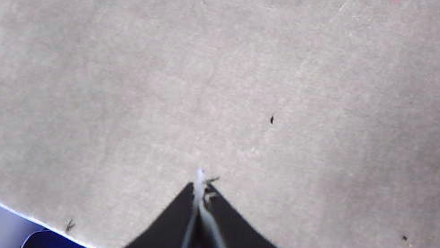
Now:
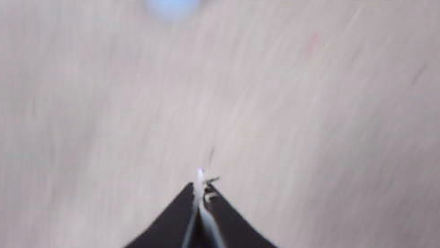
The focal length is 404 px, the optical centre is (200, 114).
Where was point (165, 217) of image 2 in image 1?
on the gripper
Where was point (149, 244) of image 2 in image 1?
on the gripper
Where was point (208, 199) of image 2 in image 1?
on the gripper
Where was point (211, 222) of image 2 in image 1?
on the gripper
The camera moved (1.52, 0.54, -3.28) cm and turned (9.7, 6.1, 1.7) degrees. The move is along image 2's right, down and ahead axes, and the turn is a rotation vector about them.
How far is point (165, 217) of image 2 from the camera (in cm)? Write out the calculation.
In image 1: it moves with the camera, so can't triangulate
Depth by eye: about 10.3 cm
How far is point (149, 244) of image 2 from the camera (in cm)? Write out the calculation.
In image 1: it moves with the camera, so can't triangulate
Depth by eye: about 8.9 cm
